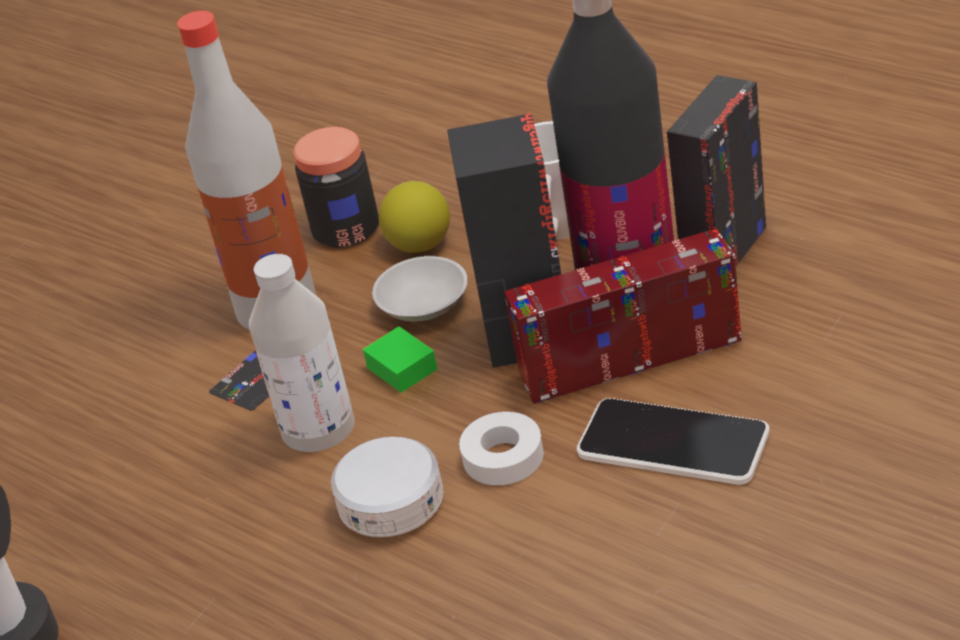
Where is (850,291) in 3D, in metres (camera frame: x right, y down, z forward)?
(0.319, -0.025, 1.557)

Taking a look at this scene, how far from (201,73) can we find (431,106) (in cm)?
44.1

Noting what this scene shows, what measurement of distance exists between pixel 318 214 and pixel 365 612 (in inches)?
18.64

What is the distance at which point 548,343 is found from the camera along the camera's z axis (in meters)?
1.471

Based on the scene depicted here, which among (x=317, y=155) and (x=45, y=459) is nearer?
(x=45, y=459)

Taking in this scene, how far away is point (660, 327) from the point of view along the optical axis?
4.900 ft

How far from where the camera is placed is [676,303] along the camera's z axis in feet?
4.866

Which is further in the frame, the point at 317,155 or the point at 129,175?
the point at 129,175

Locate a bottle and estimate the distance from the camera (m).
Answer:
[299, 359], 1.440 m

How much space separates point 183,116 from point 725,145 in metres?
0.687

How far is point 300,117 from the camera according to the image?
1919 mm

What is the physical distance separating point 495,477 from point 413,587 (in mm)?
120

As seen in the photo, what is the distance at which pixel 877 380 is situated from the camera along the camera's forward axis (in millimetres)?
1464

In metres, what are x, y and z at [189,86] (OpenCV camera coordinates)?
(-0.322, -0.259, 2.007)

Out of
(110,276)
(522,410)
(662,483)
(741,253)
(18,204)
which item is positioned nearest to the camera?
(662,483)

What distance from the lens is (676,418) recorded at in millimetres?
1453

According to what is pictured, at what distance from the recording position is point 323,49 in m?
2.026

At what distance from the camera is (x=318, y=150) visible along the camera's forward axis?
1.675 meters
